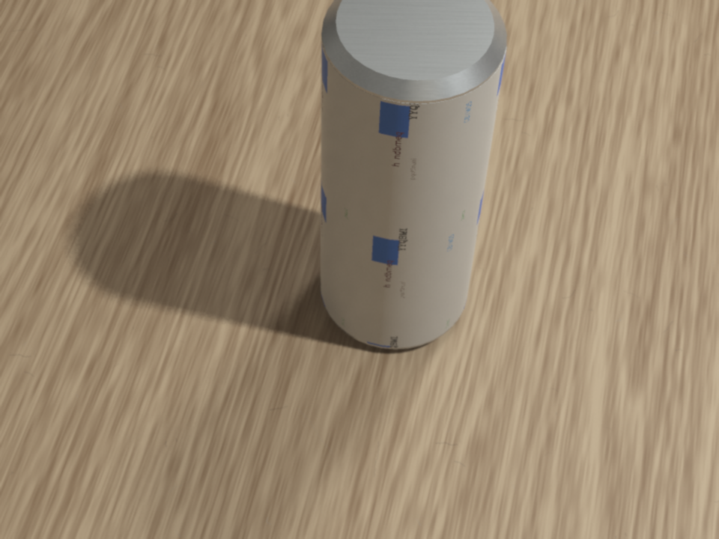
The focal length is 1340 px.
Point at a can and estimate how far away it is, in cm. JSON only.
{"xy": [404, 161], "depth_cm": 38.9}
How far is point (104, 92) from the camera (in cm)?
54.4
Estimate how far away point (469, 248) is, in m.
0.444
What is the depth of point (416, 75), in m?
0.368
